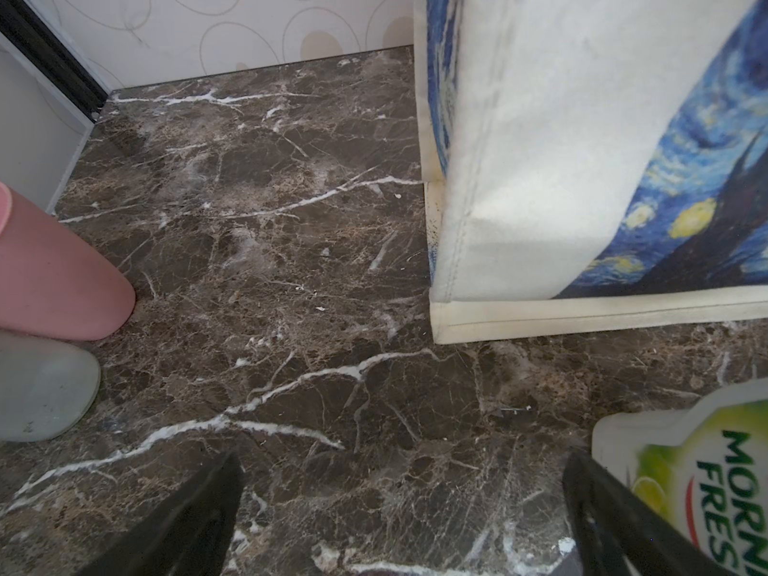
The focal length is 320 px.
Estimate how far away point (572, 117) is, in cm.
8.3
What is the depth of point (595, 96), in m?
0.079
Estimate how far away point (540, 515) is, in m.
0.188
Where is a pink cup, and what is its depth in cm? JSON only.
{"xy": [29, 281], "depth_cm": 19.6}
